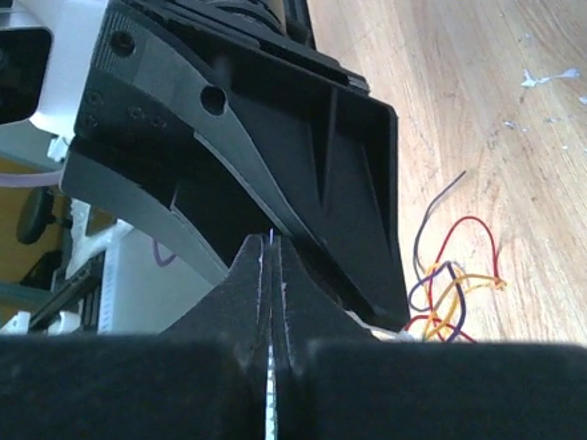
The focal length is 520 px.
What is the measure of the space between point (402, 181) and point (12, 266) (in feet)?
12.687

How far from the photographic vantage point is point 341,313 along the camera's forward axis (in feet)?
0.296

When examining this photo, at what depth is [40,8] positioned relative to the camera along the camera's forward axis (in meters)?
0.169

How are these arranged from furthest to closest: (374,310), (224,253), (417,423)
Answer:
(224,253) > (374,310) > (417,423)

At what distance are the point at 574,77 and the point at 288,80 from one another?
0.878 ft

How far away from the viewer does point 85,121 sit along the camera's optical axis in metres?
0.176

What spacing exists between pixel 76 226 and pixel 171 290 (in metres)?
0.479

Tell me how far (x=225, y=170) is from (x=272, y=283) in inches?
3.51

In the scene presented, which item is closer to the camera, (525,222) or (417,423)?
(417,423)

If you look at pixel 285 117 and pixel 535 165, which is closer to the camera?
pixel 285 117

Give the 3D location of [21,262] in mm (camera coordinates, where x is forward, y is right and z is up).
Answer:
(3719, -1944, -303)

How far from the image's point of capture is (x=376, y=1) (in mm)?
538

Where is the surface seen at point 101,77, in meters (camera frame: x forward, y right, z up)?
(0.163, -0.061, 0.046)

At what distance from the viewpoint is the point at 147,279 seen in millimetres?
753

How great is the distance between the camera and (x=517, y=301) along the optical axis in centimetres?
33.8

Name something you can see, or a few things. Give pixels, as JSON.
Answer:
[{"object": "zip tie", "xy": [272, 422]}]

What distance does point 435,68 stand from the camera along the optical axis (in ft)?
1.465

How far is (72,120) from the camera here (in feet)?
0.597
